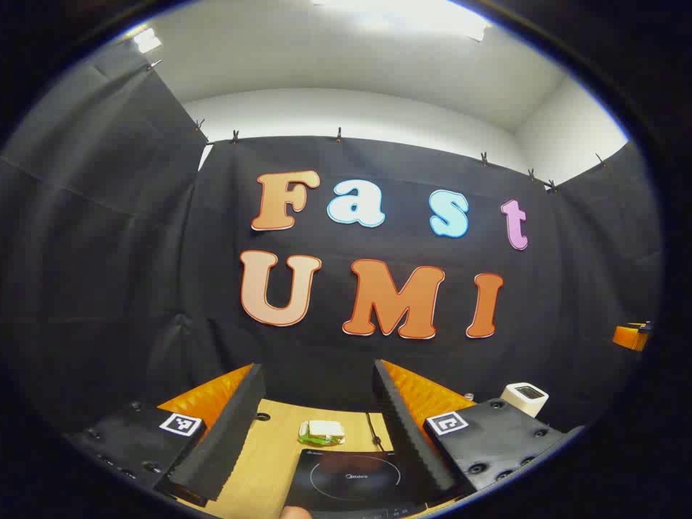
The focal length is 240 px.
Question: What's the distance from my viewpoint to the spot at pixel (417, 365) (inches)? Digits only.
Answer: 30.0

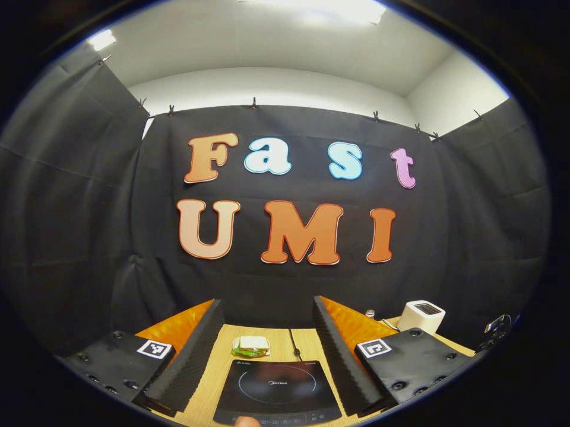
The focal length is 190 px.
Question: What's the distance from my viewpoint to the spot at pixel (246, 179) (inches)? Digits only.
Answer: 33.4

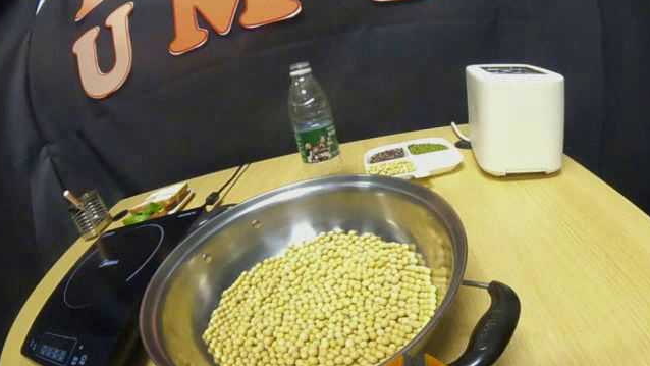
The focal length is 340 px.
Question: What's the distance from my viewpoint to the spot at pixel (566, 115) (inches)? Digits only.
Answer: 26.1

